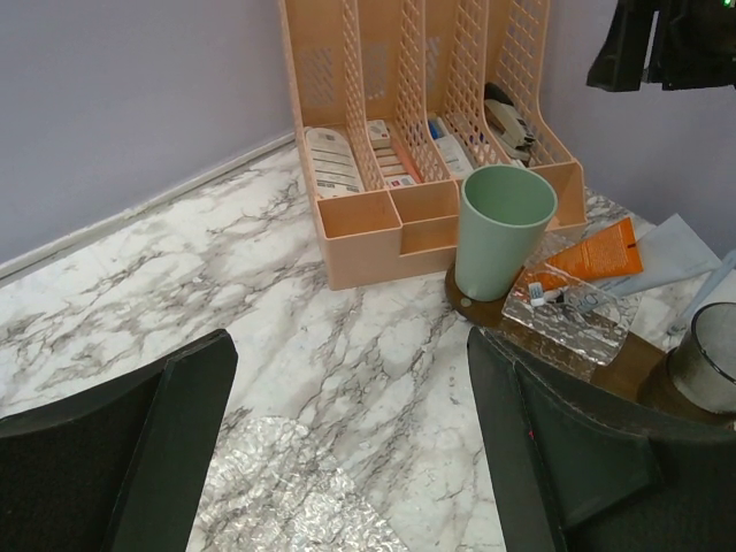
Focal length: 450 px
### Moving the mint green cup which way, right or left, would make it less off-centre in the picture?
Left.

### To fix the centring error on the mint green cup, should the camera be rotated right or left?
Right.

